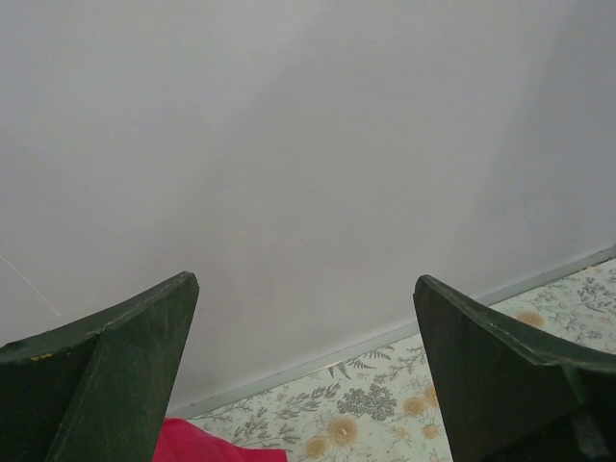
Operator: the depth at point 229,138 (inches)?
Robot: approx. 16.5 inches
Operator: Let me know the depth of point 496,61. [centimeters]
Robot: approx. 47.2 centimeters
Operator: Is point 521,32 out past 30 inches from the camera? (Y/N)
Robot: N
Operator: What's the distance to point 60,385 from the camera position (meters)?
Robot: approx. 0.069 meters
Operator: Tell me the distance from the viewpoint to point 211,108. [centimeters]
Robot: approx. 39.8 centimeters
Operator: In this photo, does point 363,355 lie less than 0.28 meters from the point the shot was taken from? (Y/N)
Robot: N
